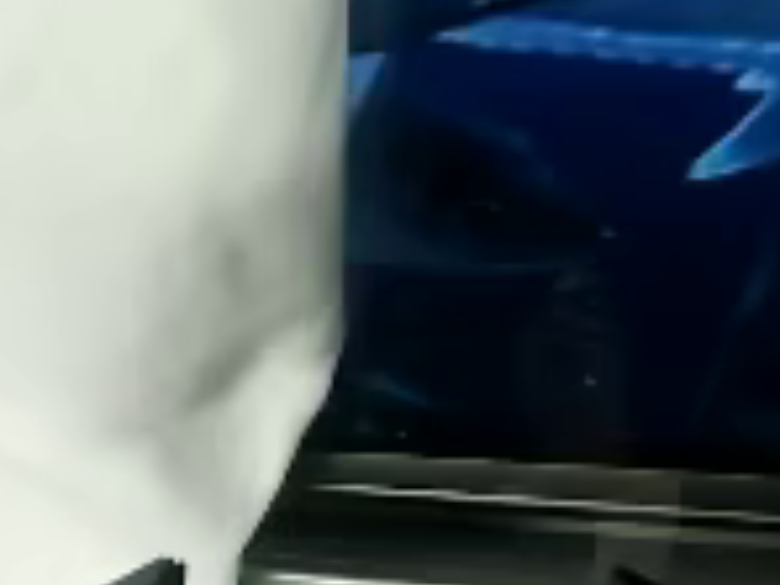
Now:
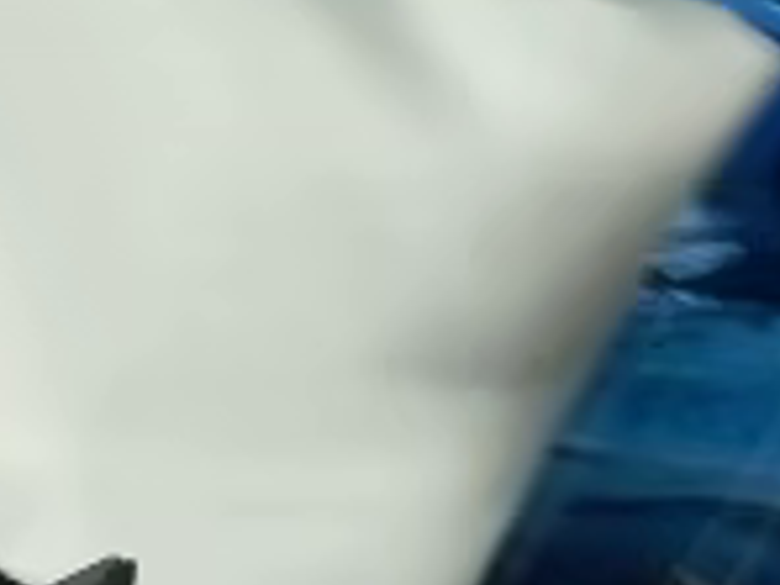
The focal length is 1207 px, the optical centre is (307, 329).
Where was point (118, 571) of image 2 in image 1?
on the gripper
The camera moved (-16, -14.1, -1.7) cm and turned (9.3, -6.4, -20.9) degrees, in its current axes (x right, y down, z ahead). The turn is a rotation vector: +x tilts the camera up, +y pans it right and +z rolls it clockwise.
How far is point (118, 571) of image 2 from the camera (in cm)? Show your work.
In image 1: it moves with the camera, so can't triangulate
Estimated depth ~ 15.9 cm
